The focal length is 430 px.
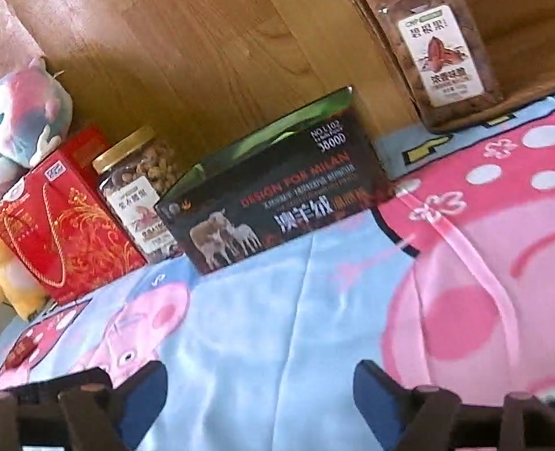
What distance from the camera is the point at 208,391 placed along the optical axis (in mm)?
253

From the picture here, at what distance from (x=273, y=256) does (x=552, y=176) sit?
23.0cm

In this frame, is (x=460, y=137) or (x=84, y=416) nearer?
(x=84, y=416)

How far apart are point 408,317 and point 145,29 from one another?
0.489 metres

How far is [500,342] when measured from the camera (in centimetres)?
17.2

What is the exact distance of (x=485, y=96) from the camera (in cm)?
37.5

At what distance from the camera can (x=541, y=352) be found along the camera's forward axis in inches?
6.09

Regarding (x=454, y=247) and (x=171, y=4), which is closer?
(x=454, y=247)

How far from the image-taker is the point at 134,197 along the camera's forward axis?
0.478m

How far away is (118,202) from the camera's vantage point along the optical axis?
0.484m

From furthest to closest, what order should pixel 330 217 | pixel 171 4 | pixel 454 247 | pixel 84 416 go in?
pixel 171 4 > pixel 330 217 > pixel 454 247 > pixel 84 416

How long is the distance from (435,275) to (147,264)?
0.392 metres

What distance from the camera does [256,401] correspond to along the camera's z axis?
22.5cm

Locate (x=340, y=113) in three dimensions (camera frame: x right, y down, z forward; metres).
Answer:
(0.047, -0.085, 0.314)

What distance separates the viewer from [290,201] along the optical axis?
1.160 ft

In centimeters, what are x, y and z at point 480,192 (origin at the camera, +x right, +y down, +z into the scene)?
(14.2, -2.6, 27.6)

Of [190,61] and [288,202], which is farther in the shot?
[190,61]

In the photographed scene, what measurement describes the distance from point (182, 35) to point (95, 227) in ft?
0.897

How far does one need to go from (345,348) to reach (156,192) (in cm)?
32.4

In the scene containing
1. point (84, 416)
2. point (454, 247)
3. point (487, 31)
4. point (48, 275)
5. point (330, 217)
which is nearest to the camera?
point (84, 416)

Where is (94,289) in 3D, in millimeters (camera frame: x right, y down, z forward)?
(-265, 88, 577)

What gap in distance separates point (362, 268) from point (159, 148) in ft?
1.045

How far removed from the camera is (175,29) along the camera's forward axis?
0.505 m
